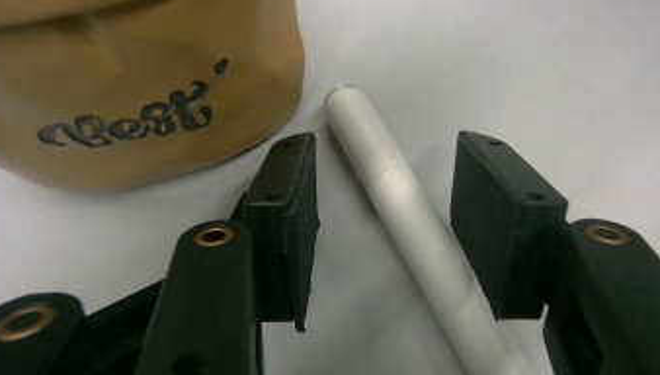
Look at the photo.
**Say how far the point at (x=229, y=223) is from the white pen at (x=416, y=250). A rough figure will do.**
5 cm or so.

**For this image, is the tan pouch at (x=127, y=61) less than 3 cm away from the camera?**
No.

**How far back from the lens is the point at (x=184, y=20)? A rough figure will do.**
Roughly 7 cm.

**Estimate the true distance between the point at (x=590, y=333) and the tan pouch at (x=127, y=61). A rough figure will do.**
Best guess: 9 cm.

**i need the depth for the white pen at (x=416, y=250)
A rough figure will do.**
It's roughly 10 cm from the lens.

